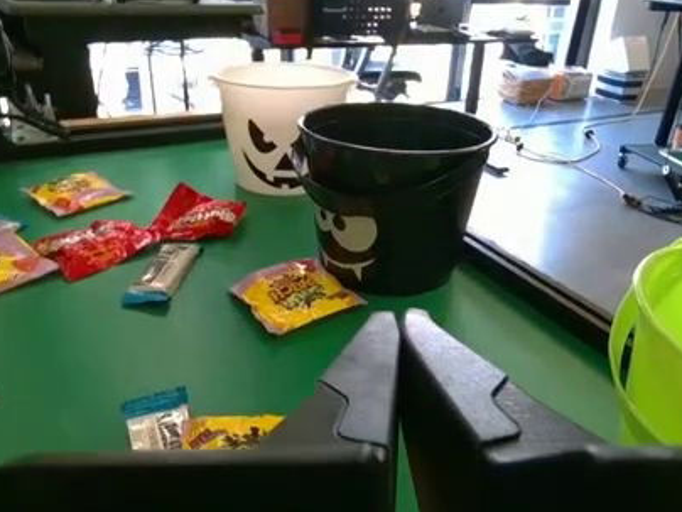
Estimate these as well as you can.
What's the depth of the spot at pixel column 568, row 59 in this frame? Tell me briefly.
That's 187.4 inches.

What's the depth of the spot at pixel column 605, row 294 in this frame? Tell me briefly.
That's 83.1 inches.

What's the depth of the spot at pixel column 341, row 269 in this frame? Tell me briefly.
That's 16.3 inches.

